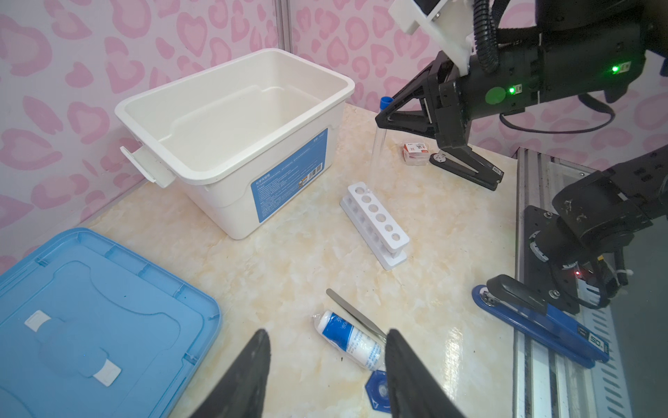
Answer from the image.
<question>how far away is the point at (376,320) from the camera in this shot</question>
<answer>Roughly 0.346 meters.</answer>
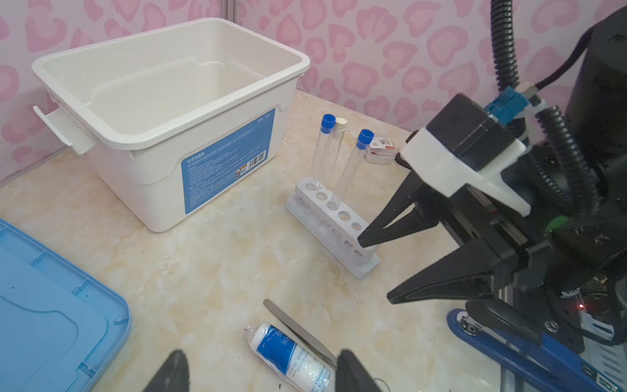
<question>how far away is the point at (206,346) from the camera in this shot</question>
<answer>Roughly 0.316 meters.</answer>
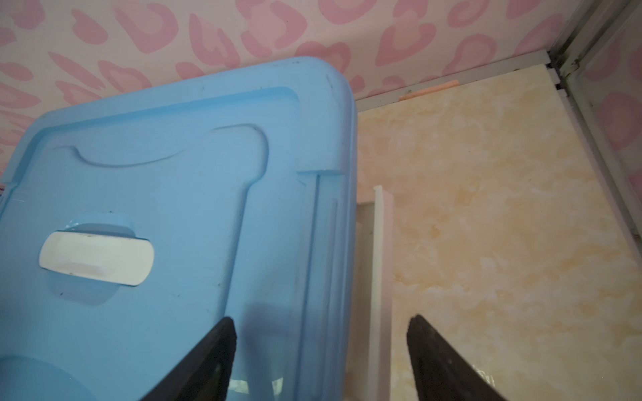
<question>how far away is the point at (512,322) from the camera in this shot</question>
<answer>Roughly 0.207 meters.</answer>
